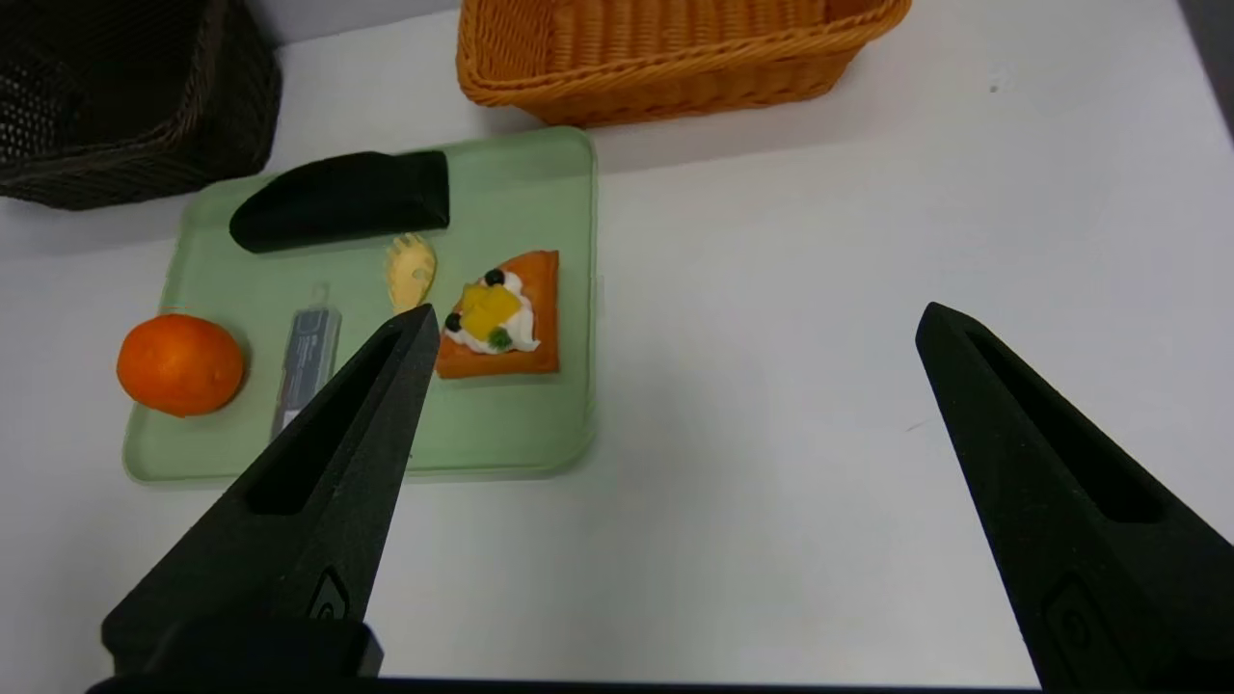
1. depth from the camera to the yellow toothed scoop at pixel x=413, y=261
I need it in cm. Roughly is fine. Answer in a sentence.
The yellow toothed scoop at pixel x=413, y=261 lies at roughly 46 centimeters from the camera.
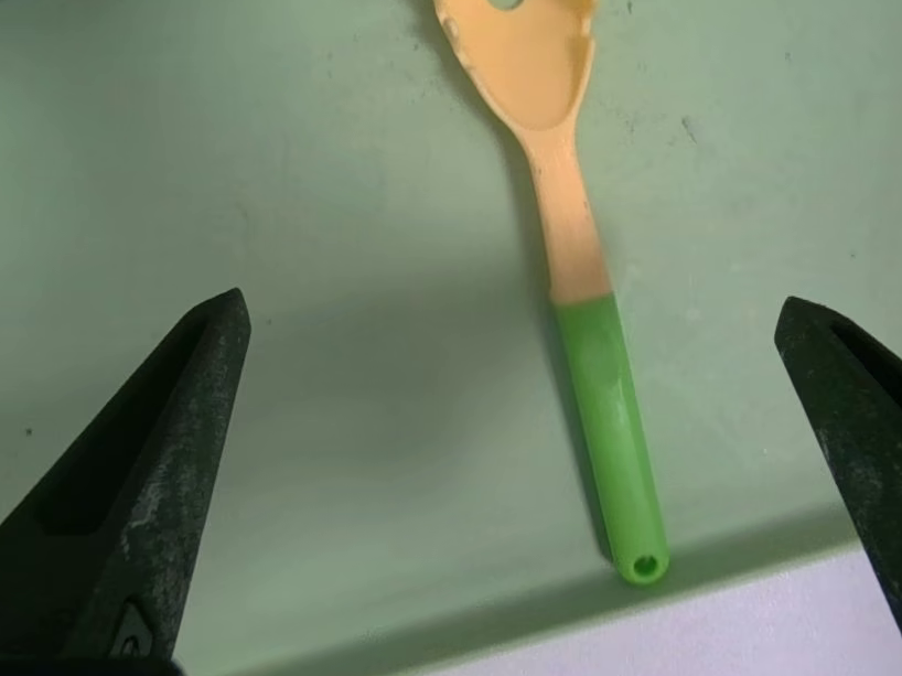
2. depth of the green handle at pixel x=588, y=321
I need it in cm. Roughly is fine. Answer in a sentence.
The green handle at pixel x=588, y=321 lies at roughly 17 centimeters from the camera.
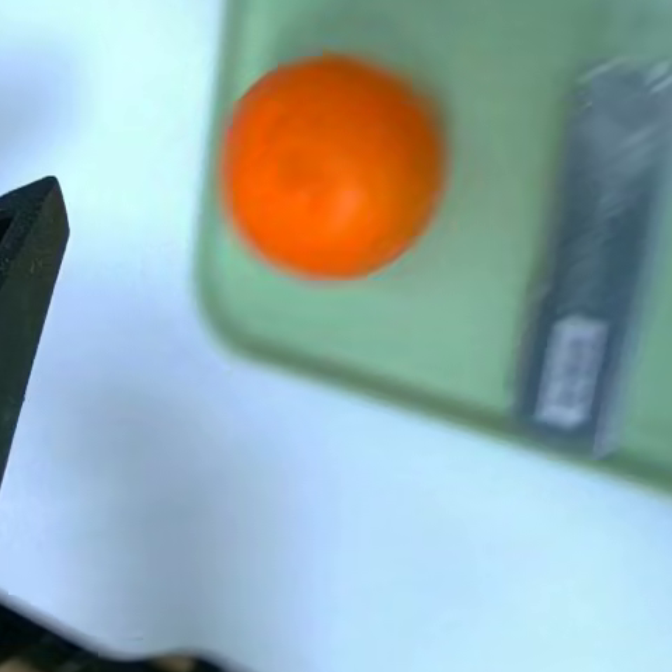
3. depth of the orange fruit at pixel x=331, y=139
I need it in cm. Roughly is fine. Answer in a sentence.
The orange fruit at pixel x=331, y=139 lies at roughly 27 centimeters from the camera.
